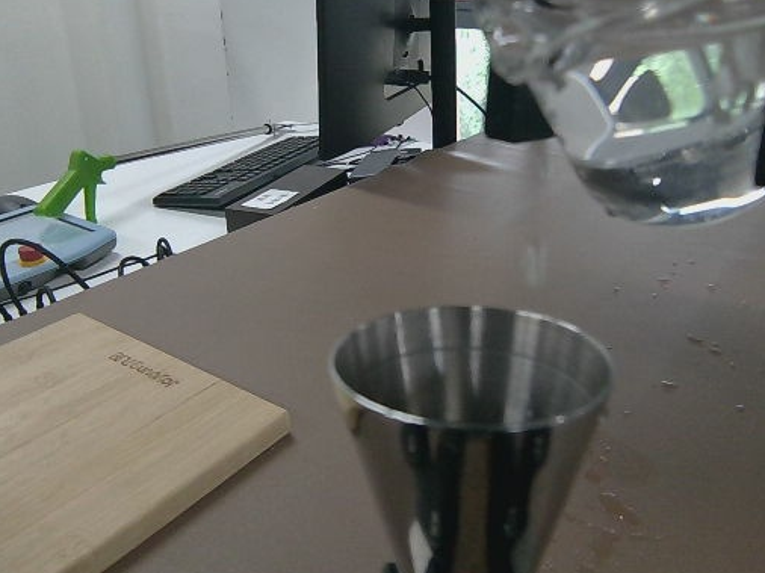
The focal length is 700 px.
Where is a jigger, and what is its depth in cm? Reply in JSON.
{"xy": [472, 402], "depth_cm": 18.6}
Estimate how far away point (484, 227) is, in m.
0.80
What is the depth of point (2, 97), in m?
2.42
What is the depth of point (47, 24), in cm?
250.8
